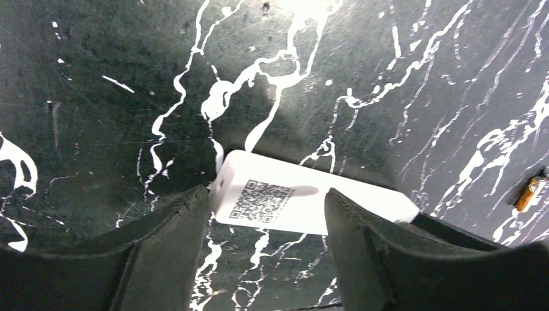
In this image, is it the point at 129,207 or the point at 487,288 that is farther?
the point at 129,207

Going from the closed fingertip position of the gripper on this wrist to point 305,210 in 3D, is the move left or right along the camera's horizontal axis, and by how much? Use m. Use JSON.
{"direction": "right", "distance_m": 0.023}

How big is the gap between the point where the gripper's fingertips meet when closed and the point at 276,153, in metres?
0.023

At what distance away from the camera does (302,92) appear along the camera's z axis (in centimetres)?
14.2

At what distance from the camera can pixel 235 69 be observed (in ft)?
0.411

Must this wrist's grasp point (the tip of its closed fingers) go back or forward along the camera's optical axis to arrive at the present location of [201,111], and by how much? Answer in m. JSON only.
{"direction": "back", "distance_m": 0.019}

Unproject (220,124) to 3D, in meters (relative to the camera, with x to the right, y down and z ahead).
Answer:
(-0.024, -0.017, 0.137)

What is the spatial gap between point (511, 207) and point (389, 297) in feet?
1.076

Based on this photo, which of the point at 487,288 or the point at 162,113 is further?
the point at 162,113

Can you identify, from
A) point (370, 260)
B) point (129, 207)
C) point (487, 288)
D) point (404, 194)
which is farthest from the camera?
point (404, 194)

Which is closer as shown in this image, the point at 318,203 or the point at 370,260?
the point at 370,260

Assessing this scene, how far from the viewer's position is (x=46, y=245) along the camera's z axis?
0.469ft

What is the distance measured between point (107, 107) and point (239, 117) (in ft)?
0.190

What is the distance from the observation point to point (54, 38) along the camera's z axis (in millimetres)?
98

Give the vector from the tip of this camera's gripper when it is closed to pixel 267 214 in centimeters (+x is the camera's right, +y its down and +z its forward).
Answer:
(0.1, 1.2, 0.1)

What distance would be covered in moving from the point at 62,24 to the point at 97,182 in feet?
0.228

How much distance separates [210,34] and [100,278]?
95 mm

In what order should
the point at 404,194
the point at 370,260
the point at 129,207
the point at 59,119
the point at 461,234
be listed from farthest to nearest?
1. the point at 404,194
2. the point at 461,234
3. the point at 129,207
4. the point at 59,119
5. the point at 370,260

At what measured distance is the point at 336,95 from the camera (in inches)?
5.91

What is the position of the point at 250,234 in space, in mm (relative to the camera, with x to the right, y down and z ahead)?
(-13, 51, 188)

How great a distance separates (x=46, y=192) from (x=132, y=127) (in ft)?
0.167

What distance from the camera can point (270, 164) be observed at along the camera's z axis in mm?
144

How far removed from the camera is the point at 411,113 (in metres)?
0.175

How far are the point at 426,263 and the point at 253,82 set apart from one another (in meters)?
0.103

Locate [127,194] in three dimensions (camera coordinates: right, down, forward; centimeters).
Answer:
(-7.2, 1.8, 14.2)

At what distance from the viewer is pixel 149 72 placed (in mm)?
115

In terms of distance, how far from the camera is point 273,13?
117 mm
